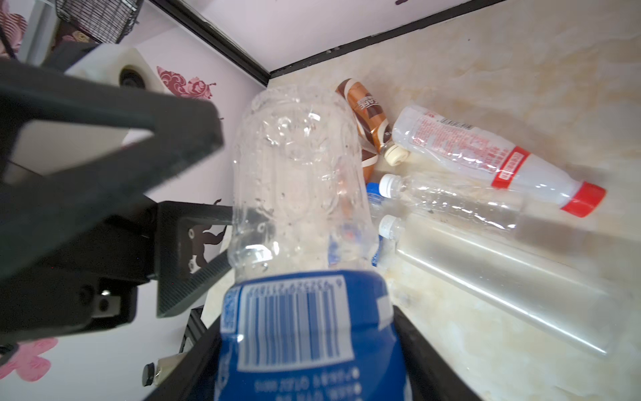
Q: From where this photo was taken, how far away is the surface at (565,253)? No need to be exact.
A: Approximately 222mm.
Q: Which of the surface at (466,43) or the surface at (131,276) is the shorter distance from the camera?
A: The surface at (131,276).
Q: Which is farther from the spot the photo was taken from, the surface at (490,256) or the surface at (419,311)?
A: The surface at (419,311).
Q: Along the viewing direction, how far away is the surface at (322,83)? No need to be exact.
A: Approximately 529mm.
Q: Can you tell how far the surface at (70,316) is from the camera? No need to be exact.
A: Approximately 84mm.
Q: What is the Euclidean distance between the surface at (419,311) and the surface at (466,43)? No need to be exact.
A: Approximately 364mm.
